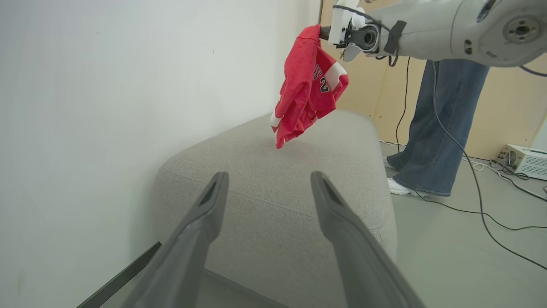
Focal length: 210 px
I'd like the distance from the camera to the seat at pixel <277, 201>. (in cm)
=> approximately 39.6 centimeters
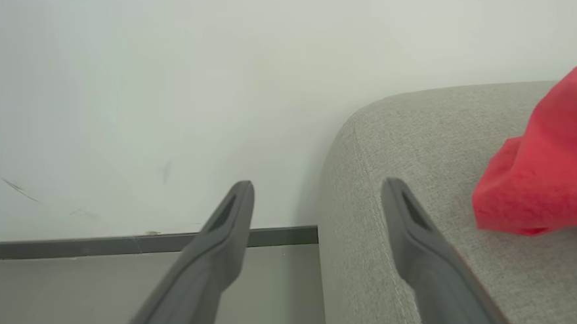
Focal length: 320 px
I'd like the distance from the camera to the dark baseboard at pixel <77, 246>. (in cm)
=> approximately 62.9 centimeters
